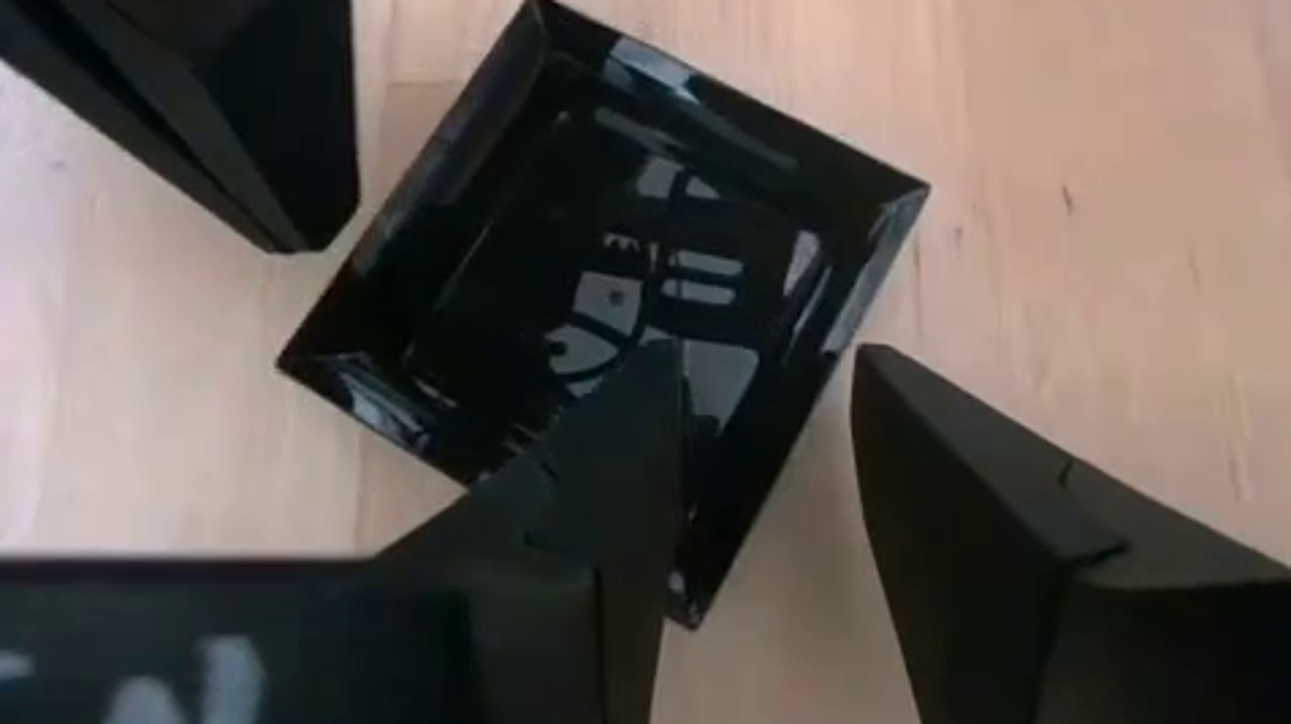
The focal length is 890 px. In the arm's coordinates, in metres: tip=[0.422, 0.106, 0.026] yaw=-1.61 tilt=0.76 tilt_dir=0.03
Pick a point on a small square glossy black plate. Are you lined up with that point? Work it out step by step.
Small square glossy black plate: pixel (608, 296)
Spot straight below the gripper: (765, 428)
Offset right in the picture: about -0.023 m
Offset up in the picture: about 0.018 m
Picture right, in the arm's axes = (cos(yaw), sin(yaw)) = (cos(-1.61), sin(-1.61)) = (-0.039, -0.999)
Picture up, in the arm's axes = (-sin(yaw), cos(yaw)) = (0.999, -0.039)
Move = offset right * picture right + offset up * picture up = -0.023 * (-0.039, -0.999) + 0.018 * (0.999, -0.039) = (0.019, 0.022) m
Goal = tip + move = (0.422, 0.106) + (0.019, 0.022) = (0.441, 0.128) m
Distance to move = sqrt(0.019^2 + 0.022^2) = 0.029 m
Lined up (within 0.02 m)? 0.029 >= 0.02, so no
